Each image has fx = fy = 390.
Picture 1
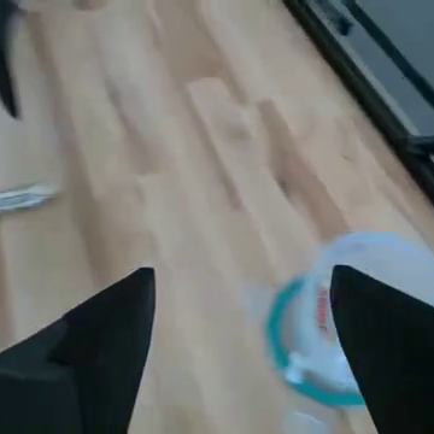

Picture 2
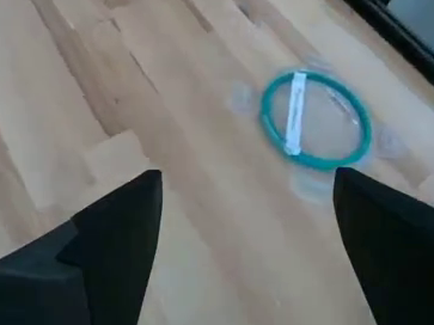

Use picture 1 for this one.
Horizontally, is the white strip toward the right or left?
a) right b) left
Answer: b) left
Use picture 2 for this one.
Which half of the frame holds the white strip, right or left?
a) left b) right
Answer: b) right
